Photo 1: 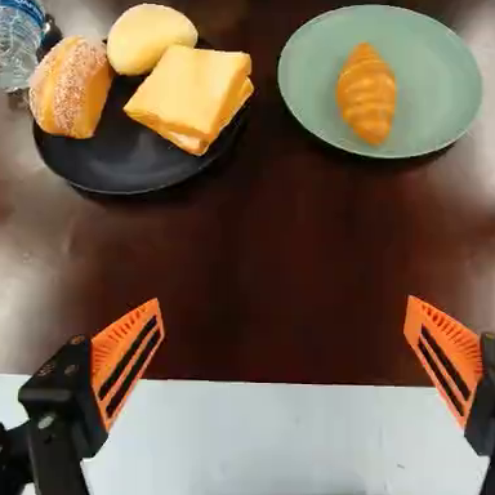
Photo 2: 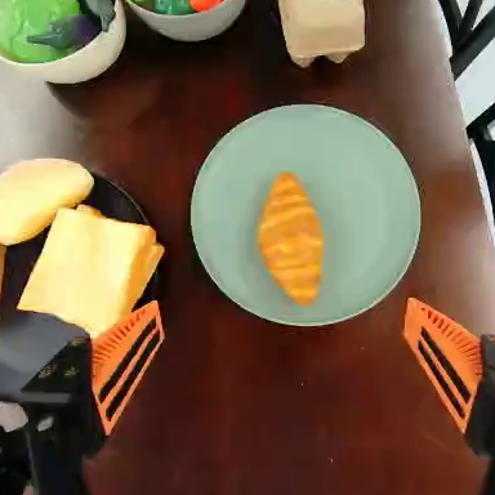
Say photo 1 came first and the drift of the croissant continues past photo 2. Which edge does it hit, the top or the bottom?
the bottom
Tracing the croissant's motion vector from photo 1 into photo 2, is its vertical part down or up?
down
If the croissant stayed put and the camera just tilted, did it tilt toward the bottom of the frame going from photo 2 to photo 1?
yes
